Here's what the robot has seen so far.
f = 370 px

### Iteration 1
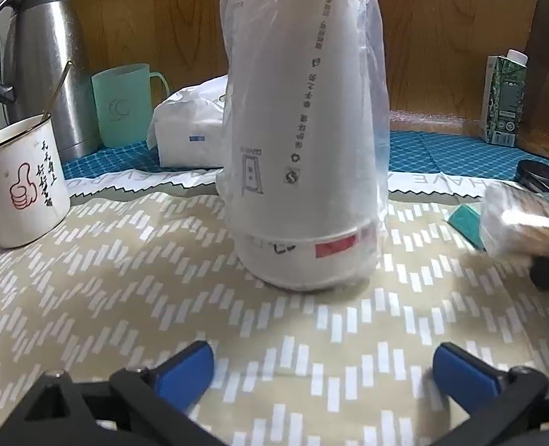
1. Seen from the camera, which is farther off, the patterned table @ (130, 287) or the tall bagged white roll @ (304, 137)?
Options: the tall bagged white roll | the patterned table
the patterned table

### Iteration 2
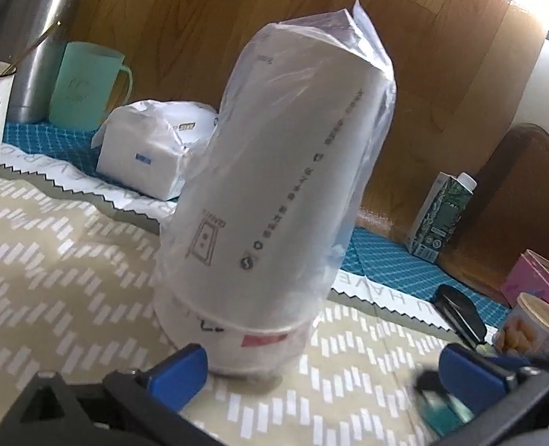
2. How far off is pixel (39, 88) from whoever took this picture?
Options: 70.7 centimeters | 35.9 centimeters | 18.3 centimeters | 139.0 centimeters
35.9 centimeters
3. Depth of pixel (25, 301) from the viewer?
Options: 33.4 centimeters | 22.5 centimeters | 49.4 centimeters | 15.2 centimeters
15.2 centimeters
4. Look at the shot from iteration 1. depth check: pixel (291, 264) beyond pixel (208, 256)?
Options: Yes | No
No
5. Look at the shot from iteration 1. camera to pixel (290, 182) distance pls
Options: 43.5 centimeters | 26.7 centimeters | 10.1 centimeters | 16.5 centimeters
16.5 centimeters
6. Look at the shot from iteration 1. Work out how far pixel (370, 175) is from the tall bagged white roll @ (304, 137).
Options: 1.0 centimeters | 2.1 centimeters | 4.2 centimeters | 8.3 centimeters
4.2 centimeters
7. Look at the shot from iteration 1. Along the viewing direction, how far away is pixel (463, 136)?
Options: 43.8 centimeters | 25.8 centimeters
43.8 centimeters
